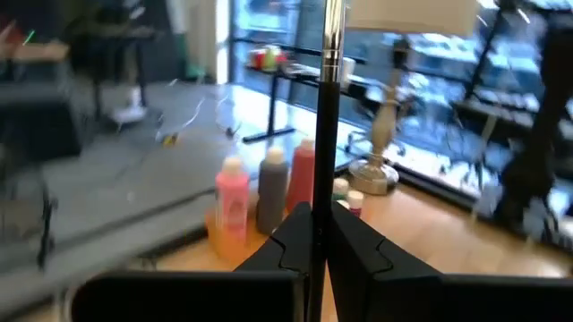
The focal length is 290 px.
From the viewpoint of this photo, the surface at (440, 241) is 2 ft away.
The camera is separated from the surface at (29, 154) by 7 ft.
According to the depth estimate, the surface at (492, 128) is 3 ft from the camera.
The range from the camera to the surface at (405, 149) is 11 ft.
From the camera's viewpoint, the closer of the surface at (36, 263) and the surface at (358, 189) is the surface at (358, 189).
